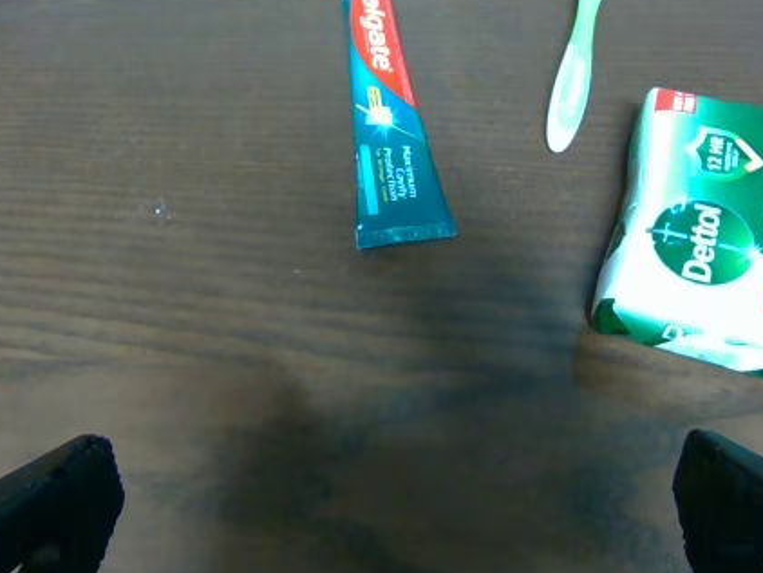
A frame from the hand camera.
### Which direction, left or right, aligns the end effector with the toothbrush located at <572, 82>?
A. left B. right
B

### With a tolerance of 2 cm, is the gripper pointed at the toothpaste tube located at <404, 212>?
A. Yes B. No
A

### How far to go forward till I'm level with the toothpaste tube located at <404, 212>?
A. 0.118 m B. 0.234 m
A

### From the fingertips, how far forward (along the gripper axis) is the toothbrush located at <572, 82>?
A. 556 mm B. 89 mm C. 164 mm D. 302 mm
C

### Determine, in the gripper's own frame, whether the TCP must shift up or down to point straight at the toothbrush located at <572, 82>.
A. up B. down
A

